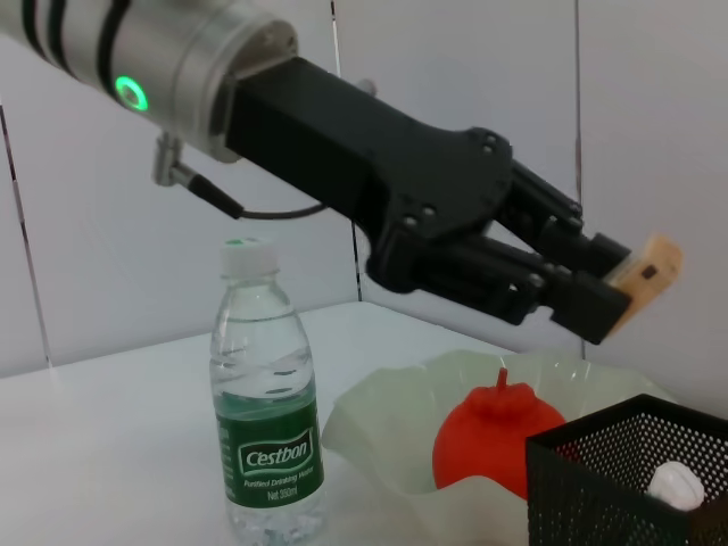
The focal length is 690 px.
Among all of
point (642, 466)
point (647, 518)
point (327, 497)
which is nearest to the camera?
point (647, 518)

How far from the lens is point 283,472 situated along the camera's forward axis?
1.282 ft

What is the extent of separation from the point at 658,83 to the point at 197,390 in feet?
1.606

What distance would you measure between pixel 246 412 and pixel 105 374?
0.421m

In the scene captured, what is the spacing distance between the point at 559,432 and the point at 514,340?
460 mm

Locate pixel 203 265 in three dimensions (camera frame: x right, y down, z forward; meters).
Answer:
(-0.215, -0.011, 0.878)

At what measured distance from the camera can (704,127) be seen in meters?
0.504

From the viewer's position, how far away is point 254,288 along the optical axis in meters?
0.389

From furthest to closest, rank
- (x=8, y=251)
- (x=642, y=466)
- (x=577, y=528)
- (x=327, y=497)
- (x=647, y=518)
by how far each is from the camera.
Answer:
(x=8, y=251), (x=327, y=497), (x=642, y=466), (x=577, y=528), (x=647, y=518)

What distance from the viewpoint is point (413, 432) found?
494 mm

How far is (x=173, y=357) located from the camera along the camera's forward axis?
0.787 m

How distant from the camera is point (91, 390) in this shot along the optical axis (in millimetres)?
699

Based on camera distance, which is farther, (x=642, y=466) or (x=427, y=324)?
(x=427, y=324)

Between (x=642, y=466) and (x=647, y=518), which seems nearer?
(x=647, y=518)

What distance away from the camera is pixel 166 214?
2.778 ft

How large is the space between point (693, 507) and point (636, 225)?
15.30 inches

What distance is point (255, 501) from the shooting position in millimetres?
392

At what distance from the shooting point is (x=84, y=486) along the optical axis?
0.500m

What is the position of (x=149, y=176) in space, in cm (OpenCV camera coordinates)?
(-26.6, -11.7, 83.0)

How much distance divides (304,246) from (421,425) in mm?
482

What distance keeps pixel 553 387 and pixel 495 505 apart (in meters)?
0.184

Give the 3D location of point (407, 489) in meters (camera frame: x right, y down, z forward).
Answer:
(0.023, 0.138, 0.443)

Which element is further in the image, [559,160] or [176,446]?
[559,160]
